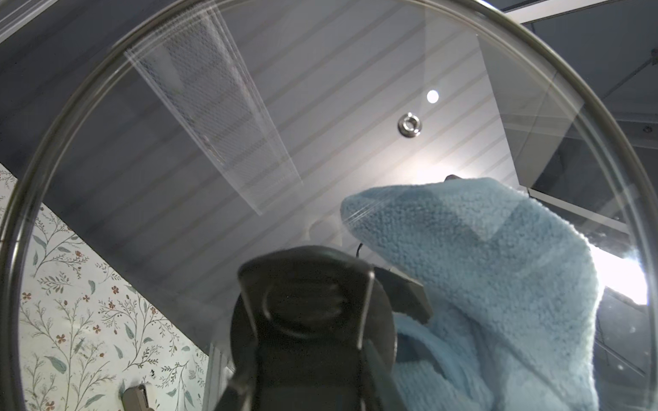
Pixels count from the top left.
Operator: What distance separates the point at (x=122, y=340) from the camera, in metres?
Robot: 0.501 metres.
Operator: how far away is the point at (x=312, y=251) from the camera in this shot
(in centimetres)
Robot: 7.7 centimetres.
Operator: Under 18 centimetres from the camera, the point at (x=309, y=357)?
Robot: Yep.
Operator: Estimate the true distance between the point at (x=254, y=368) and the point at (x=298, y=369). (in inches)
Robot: 0.5 inches.
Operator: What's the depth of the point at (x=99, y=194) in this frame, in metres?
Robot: 0.552 metres.
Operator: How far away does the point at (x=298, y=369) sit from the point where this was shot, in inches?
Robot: 3.2 inches.
